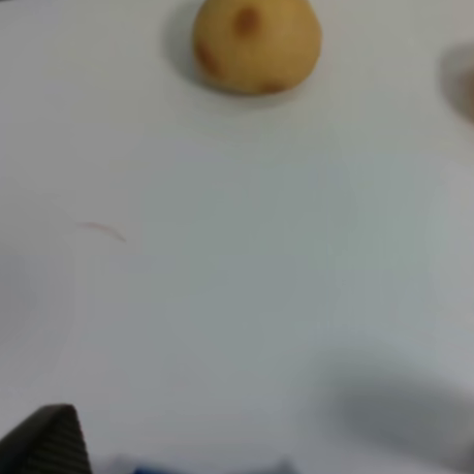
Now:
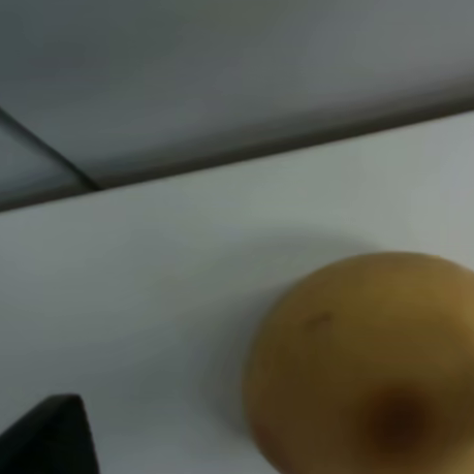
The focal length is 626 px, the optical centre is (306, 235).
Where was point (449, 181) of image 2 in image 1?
out of view
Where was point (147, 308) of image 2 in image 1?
[176, 18]
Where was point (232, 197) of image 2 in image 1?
out of view
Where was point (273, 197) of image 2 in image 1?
out of view
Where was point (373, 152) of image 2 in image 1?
out of view
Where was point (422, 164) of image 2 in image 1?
out of view
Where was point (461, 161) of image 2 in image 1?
out of view
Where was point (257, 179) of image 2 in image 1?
out of view
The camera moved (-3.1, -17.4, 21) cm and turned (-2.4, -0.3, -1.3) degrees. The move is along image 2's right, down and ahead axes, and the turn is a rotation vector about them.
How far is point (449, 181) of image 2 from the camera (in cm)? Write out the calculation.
In image 1: out of view, so can't triangulate
Estimated depth ≈ 19.6 cm
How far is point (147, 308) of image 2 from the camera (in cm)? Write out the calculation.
In image 1: (176, 18)
Lens distortion: small
Without the rotation = (176, 18) rotated by (2.4, 0.3, 1.3) degrees = (183, -14)
Shift in y = -14 - 308 = -322 px
Pixels from centre = -14 - 235 = -249 px
Depth = (focal length × move down - pixels from centre × move ahead) / shift = (626 × (-17.4) - (-249) × 21) / (-322) = (-10892.4 - (-5229)) / (-322) = -5663.4 / (-322) = 17.6 cm
